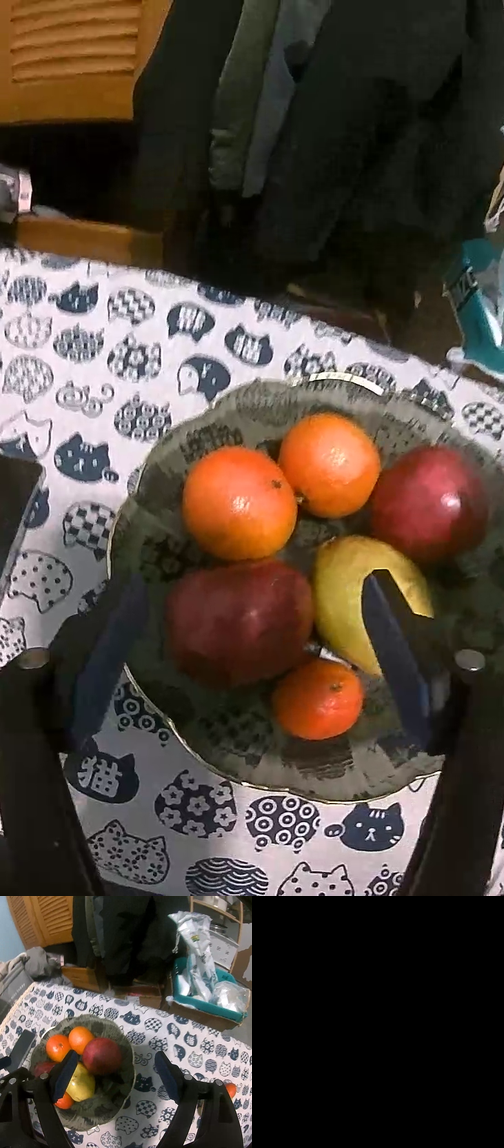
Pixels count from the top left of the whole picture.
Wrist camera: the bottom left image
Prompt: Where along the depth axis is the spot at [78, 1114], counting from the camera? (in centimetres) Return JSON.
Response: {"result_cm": 17.6}

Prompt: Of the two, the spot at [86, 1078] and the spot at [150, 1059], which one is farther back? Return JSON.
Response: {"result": "spot at [150, 1059]"}

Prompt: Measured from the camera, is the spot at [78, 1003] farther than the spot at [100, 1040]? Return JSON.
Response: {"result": true}

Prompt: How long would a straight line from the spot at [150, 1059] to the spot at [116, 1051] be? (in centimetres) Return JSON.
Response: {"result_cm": 7.1}

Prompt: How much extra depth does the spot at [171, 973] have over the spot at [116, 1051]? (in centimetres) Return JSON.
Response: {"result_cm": 26.3}

